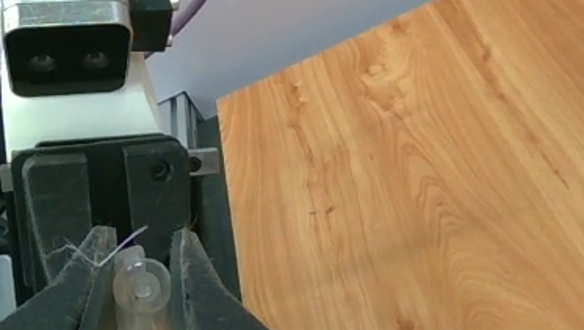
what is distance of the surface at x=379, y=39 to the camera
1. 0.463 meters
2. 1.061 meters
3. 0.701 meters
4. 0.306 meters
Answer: 3. 0.701 meters
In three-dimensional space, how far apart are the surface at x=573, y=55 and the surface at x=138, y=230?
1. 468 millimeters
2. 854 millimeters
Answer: 1. 468 millimeters
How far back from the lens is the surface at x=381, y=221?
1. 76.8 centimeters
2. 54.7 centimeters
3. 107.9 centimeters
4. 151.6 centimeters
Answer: 2. 54.7 centimeters
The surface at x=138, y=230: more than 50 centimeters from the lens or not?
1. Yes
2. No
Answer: 2. No
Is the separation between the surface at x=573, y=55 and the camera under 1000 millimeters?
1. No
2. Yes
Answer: 2. Yes
